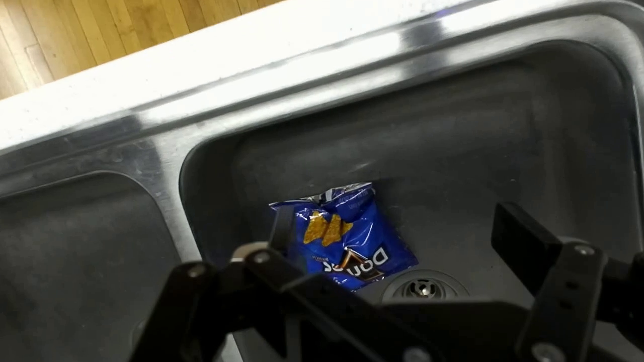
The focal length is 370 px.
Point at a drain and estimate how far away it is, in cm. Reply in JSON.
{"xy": [428, 284], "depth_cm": 45.5}
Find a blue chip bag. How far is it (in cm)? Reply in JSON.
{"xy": [347, 245], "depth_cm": 40.1}
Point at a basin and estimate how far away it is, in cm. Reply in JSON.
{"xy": [510, 131], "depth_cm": 38.3}
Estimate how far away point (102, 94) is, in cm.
30.8
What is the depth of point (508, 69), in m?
0.36
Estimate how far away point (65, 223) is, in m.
0.50
